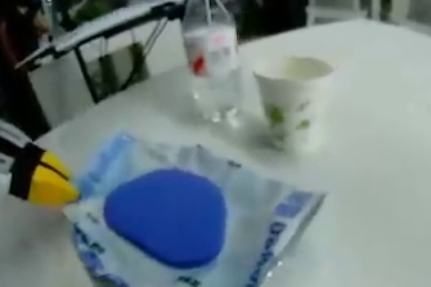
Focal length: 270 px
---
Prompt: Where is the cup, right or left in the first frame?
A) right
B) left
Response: A) right

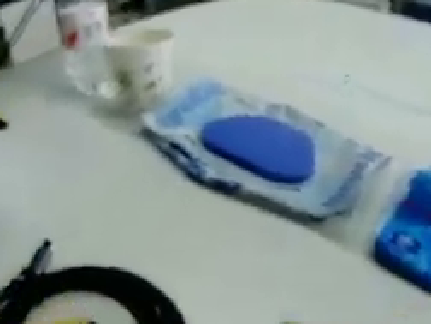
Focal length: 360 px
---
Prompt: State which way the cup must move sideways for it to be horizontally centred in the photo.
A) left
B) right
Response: B) right

